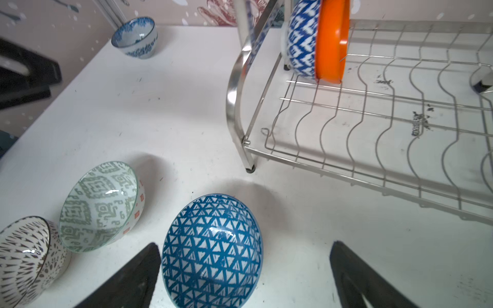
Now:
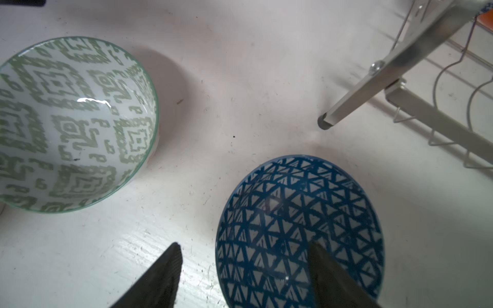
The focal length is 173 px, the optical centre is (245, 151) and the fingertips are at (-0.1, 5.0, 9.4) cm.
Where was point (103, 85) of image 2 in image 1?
[119, 181]
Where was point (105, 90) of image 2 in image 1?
[120, 183]
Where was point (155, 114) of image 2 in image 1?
[137, 190]
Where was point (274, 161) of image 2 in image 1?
[194, 201]
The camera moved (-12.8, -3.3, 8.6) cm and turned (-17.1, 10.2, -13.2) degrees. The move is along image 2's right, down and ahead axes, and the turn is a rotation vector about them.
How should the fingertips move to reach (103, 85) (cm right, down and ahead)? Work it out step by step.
Match in image 1: (119, 181)
Lens distortion: small
Corrected for the turn = (119, 181) rotated by (17.1, -10.2, 13.2) degrees = (63, 90)
Disparity in x = 63 - 103 = -40 px
Pixels from centre = 63 - 245 = -182 px
Depth = (focal length * move right - pixels from centre * move ahead) / disparity = (173 * (-12.8) - (-182) * 8.6) / (-40) = (-2214.4 - (-1565.2)) / (-40) = -649.2 / (-40) = 16.2 cm
Right of the camera ≈ -13.4 cm
Down from the camera ≈ -5.9 cm
From the fingertips = (right, down, depth) - fingertips = (-13.4, -5.9, 16.2) - (-0.1, 5.0, 9.4) = (-13.3, -10.9, 6.8) cm
Between the fingers? no
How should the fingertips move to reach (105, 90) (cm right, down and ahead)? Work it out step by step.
Match in image 1: (120, 183)
Lens distortion: small
Corrected for the turn = (120, 183) rotated by (17.1, -10.2, 13.2) degrees = (64, 93)
Disparity in x = 64 - 105 = -41 px
Pixels from centre = 64 - 245 = -181 px
Depth = (focal length * move right - pixels from centre * move ahead) / disparity = (173 * (-12.8) - (-181) * 8.6) / (-41) = (-2214.4 - (-1556.6)) / (-41) = -657.8 / (-41) = 16.0 cm
Right of the camera ≈ -13.0 cm
Down from the camera ≈ -5.2 cm
From the fingertips = (right, down, depth) - fingertips = (-13.0, -5.2, 16.0) - (-0.1, 5.0, 9.4) = (-12.9, -10.2, 6.6) cm
Between the fingers? no
